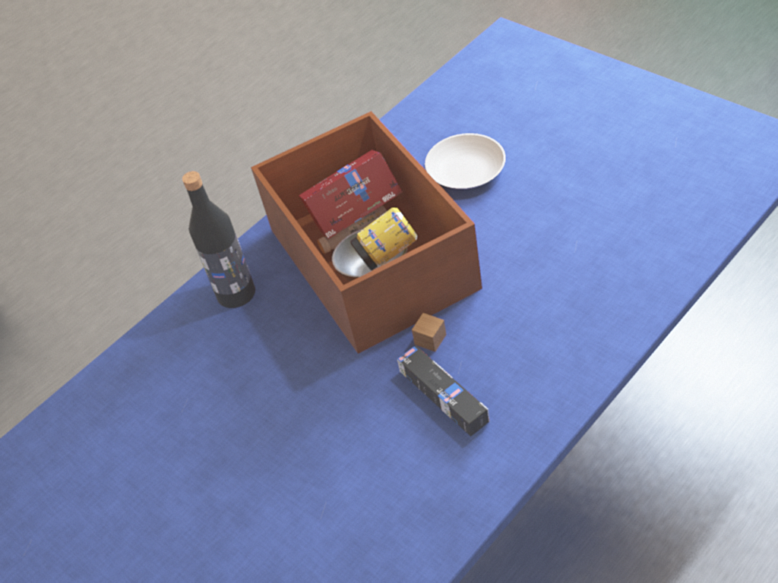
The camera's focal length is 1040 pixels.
Let me know the depth of the block @ <428, 332>. Answer in a sentence.
=> The image puts the block @ <428, 332> at a depth of 5.9 feet.
Is the distance from the camera to the bowl @ <465, 161> greater than the distance to the jar @ <384, 239>? (Y/N)
=> Y.
The surface at <638, 411> or the box @ <444, 390>: which one is nearer the camera? Answer in a sentence.
=> Between the surface at <638, 411> and the box @ <444, 390>, the one more in the foreground is the box @ <444, 390>.
How much farther from the camera is the surface at <219, 77> than the surface at <283, 278>? Answer in a sentence.
=> Behind the surface at <283, 278>, at a greater camera distance, sits the surface at <219, 77>, by 5.0 feet.
What's the camera depth reading for the surface at <275, 384>? Answer in a sentence.
=> From the lens, the surface at <275, 384> is about 6.0 feet away.
Quick check: how far is the box @ <444, 390> from the block @ <428, 332>? Tell me briefly.
=> Straight-line distance, the box @ <444, 390> to the block @ <428, 332>: 0.4 feet.
